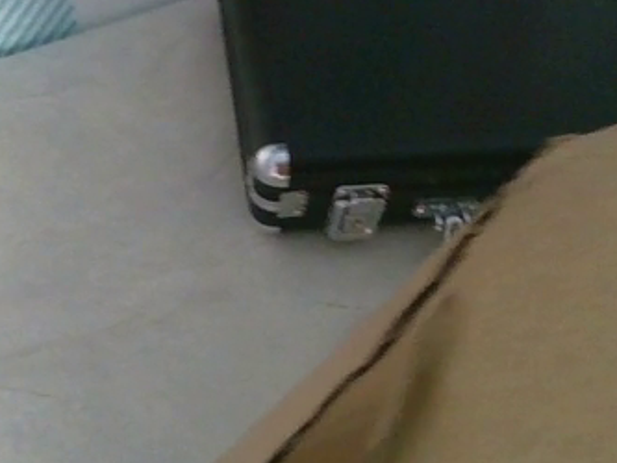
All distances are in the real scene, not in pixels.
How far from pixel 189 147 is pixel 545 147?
196 millimetres

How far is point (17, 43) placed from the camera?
0.458 m

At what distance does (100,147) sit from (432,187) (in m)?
0.192

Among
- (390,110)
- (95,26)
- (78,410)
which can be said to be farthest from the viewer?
(95,26)

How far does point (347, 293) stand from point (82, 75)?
0.725 ft

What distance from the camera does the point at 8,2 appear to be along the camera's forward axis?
0.432m

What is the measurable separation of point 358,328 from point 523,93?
0.496ft

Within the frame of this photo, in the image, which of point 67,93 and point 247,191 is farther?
point 67,93

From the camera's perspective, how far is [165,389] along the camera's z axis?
34.5cm

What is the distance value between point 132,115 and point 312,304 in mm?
164

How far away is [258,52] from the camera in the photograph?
38.8 cm

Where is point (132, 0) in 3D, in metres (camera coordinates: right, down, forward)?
(-0.122, -0.160, 0.486)

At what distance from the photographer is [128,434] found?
13.04 inches

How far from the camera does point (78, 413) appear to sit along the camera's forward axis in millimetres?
333

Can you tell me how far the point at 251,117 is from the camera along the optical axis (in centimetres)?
36.9

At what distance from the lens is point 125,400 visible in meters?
0.340

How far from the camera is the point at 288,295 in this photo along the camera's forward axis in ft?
1.257

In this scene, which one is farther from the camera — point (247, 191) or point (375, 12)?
point (375, 12)

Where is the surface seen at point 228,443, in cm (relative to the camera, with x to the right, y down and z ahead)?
(-3.7, 9.6, 33.6)

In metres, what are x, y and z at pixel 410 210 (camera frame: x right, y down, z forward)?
(0.052, -0.012, 0.387)

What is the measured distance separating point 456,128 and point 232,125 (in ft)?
0.460

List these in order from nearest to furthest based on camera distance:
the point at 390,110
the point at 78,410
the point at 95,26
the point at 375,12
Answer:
1. the point at 78,410
2. the point at 390,110
3. the point at 375,12
4. the point at 95,26

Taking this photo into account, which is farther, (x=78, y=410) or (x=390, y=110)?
(x=390, y=110)
